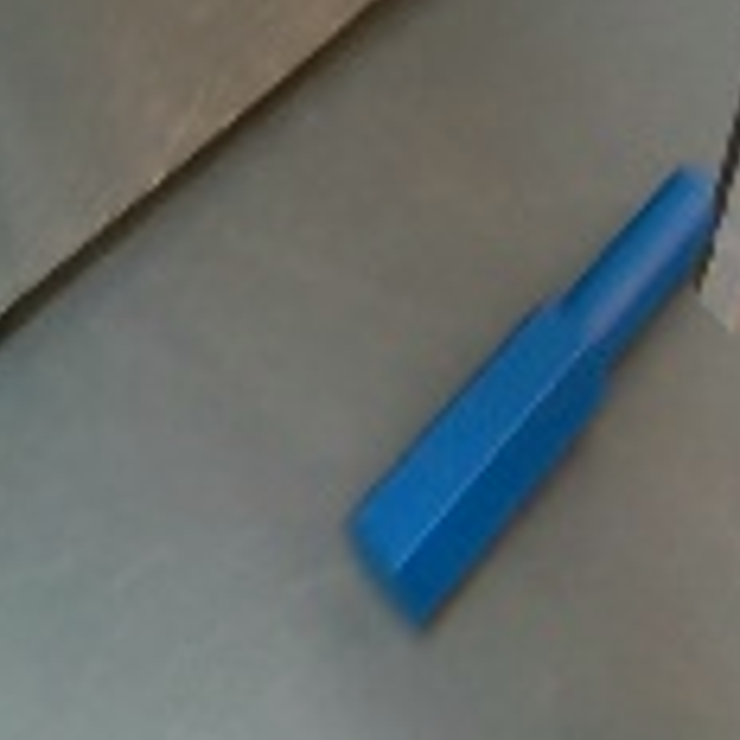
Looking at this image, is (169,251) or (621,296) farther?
(169,251)

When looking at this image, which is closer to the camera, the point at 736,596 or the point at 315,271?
the point at 736,596

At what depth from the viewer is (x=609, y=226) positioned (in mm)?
239

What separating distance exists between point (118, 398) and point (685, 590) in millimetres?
128

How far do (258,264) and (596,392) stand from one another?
86 millimetres

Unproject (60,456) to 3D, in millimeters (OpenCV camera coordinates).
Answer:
(-68, 14, 228)

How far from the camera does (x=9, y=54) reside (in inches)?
9.02

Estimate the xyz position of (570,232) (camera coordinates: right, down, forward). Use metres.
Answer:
(0.049, -0.025, 0.240)

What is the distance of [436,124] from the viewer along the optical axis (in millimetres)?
258

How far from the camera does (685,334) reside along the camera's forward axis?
225mm

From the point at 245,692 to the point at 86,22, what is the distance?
12.1cm

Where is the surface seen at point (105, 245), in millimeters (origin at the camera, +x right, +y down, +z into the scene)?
(-65, -23, 251)

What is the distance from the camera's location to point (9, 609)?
214 millimetres

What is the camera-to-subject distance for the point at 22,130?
0.23 metres

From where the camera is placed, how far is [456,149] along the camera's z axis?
0.831 ft

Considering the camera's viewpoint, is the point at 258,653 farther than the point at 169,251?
No

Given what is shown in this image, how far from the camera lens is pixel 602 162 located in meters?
0.25

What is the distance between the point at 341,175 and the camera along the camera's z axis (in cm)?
25.3

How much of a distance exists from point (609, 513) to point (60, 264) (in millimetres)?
133

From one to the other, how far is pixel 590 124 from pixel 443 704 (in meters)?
0.12

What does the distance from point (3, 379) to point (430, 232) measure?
102 mm
